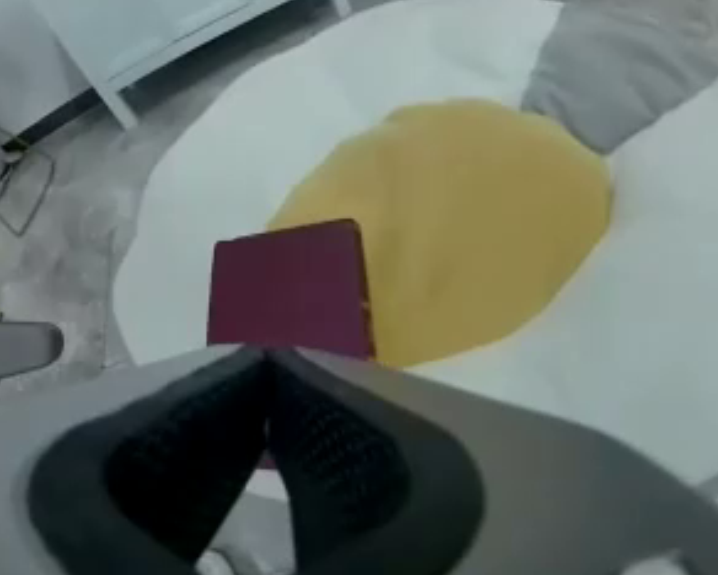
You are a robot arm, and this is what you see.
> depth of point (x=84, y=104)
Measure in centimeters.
Roughly 124.1 cm.
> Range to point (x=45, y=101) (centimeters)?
Looks like 114.6 cm.
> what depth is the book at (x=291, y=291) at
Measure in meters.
Somewhere near 0.337 m.
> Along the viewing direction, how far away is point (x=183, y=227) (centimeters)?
It's roughly 46.9 cm from the lens.
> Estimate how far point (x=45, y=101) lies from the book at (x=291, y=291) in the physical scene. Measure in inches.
Straight line: 68.4 in.
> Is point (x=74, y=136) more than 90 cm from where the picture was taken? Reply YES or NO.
YES
